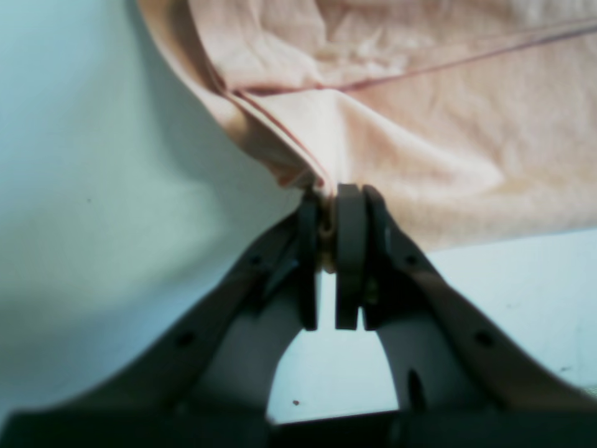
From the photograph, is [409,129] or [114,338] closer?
[409,129]

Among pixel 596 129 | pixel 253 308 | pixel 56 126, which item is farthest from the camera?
pixel 56 126

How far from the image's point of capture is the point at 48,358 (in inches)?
6.49

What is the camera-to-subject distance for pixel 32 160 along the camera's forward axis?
15.5cm

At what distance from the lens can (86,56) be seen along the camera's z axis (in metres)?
0.147

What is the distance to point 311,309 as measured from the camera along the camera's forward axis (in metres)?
0.098

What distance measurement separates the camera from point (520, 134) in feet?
0.394

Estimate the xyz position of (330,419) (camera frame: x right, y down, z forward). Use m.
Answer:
(0.014, 0.086, 0.146)

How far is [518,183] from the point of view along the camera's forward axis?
0.121 metres

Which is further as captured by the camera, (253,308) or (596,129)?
(596,129)

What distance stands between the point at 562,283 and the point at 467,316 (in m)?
0.096

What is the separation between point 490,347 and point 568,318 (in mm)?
105

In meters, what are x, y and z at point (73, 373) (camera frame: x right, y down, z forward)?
(-0.101, 0.068, 0.163)

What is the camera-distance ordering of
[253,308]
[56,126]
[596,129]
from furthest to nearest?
[56,126]
[596,129]
[253,308]

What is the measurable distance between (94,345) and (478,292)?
0.551 ft

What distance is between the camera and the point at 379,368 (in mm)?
141

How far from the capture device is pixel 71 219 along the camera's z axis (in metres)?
0.155

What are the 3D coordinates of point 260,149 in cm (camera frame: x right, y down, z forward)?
(-1.3, -2.7, 12.6)

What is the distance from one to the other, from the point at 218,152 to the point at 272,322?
8.1cm

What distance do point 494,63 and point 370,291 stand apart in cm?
9.9

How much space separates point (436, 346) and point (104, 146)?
148 millimetres

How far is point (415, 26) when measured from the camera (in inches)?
4.77

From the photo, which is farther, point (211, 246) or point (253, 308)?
point (211, 246)
